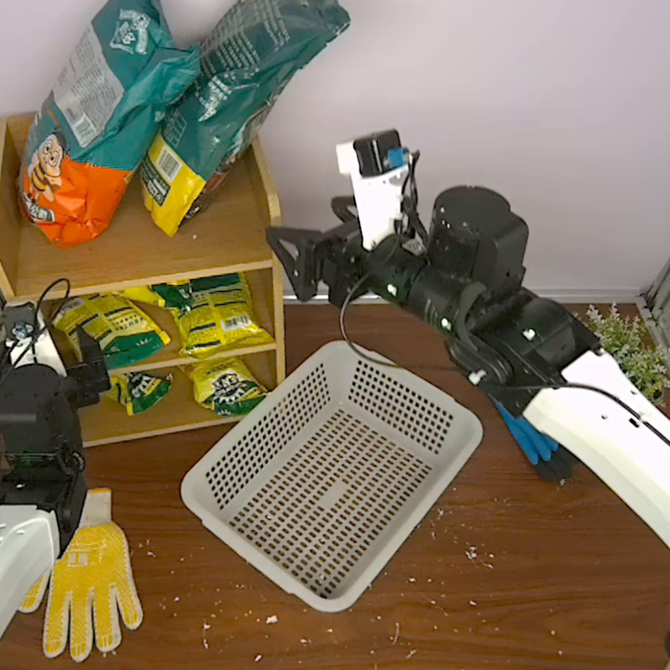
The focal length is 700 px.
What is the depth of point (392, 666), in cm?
84.3
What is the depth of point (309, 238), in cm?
58.3
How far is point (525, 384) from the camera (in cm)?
50.9
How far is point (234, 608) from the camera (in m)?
0.893
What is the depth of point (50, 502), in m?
0.625
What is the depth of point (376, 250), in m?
0.599
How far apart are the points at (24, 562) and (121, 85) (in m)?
0.487
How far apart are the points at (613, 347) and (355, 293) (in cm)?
46.9
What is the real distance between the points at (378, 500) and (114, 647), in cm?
39.4
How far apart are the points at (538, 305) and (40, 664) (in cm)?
71.7
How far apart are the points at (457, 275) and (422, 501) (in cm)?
42.1
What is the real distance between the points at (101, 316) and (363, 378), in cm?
38.8
